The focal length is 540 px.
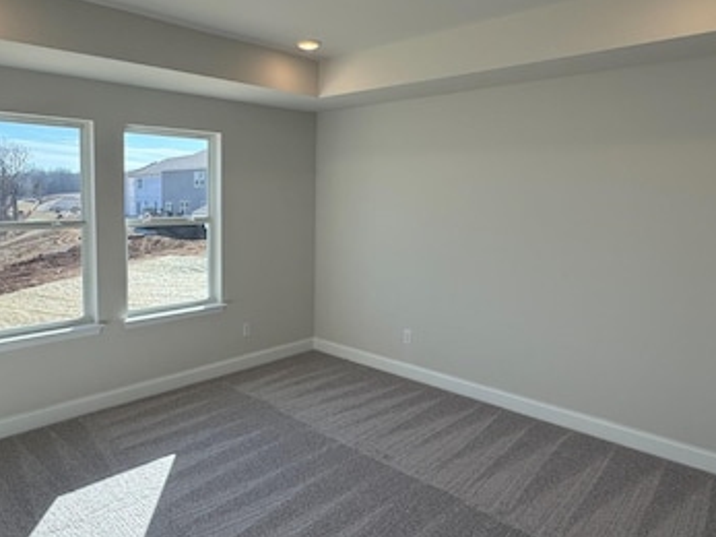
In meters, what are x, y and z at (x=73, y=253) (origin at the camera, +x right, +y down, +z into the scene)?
(-1.96, -0.11, 3.50)

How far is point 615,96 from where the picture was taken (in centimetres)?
346

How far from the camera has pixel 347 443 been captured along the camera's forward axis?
3438 mm

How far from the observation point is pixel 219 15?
3.02 m

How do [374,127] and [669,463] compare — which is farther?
[374,127]

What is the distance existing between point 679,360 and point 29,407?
3.95 m

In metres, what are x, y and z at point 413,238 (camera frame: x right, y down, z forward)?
(0.43, -0.26, 4.50)

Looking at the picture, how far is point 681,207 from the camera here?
10.9 feet

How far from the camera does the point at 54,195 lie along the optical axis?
3.35 m

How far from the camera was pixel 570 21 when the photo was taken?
3.01 m

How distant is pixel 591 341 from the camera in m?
3.74

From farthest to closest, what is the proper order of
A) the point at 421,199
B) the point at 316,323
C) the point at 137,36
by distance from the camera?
the point at 316,323
the point at 421,199
the point at 137,36

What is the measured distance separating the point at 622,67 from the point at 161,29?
108 inches

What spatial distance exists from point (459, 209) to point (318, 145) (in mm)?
1548

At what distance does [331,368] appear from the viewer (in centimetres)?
478

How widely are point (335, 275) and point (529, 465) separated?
2389mm

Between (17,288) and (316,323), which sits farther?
(316,323)

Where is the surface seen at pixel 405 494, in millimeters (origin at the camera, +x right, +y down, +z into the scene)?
(220, 1148, 2906)

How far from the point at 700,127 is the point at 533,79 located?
0.99m

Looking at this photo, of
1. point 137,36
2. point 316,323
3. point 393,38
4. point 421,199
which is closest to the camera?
point 137,36

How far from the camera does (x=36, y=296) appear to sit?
10.9ft

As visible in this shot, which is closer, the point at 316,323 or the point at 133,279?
the point at 133,279

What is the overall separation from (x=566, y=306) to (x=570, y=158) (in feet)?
3.21
